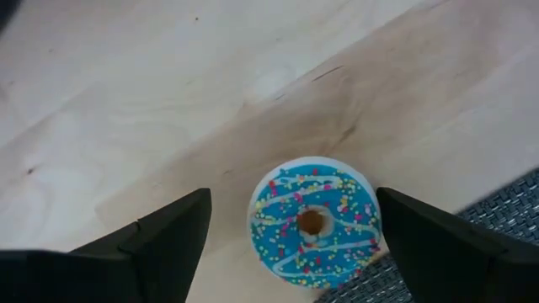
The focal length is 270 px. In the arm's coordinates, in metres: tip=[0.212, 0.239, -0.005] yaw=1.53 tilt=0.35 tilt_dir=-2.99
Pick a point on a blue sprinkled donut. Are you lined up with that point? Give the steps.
Blue sprinkled donut: at (318, 259)
Going straight down, the gripper lands at: (296, 201)
Offset right in the picture ~ 0.007 m
Offset up in the picture ~ -0.016 m
Picture right, in the arm's axes = (cos(yaw), sin(yaw)) = (cos(1.53), sin(1.53)) = (0.041, 0.999)
Picture up, in the arm's axes = (-sin(yaw), cos(yaw)) = (-0.999, 0.041)
Move = offset right * picture right + offset up * picture up = 0.007 * (0.041, 0.999) + (-0.016) * (-0.999, 0.041) = (0.016, 0.006) m
New position = tip + move = (0.212, 0.239) + (0.016, 0.006) = (0.228, 0.245) m
Distance to move = sqrt(0.016**2 + 0.006**2) = 0.017 m
Lined up (within 0.02 m)? 0.017 < 0.02, so yes
